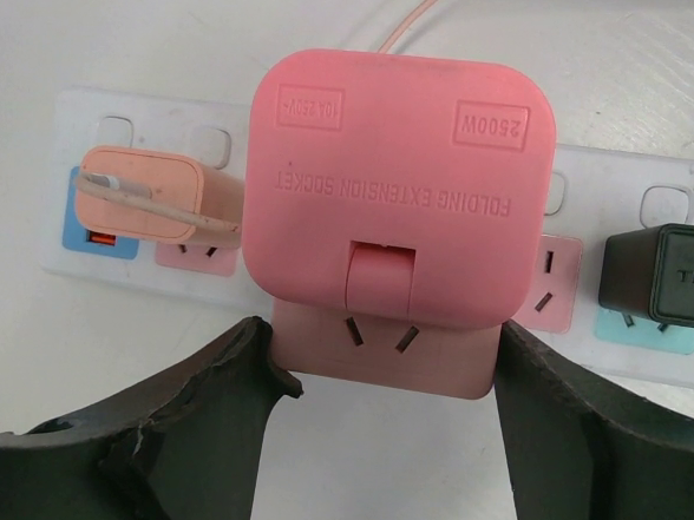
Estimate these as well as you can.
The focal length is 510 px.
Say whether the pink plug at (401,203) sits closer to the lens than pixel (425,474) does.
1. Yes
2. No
1. Yes

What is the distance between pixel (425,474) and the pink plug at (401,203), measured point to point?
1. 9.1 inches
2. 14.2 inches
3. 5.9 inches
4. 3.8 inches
3. 5.9 inches

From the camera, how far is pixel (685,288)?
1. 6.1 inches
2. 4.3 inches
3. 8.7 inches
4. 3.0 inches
2. 4.3 inches

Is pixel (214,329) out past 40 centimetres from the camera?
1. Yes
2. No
2. No

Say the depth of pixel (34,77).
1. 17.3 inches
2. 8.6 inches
2. 8.6 inches

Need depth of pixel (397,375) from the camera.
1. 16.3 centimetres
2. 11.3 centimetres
2. 11.3 centimetres

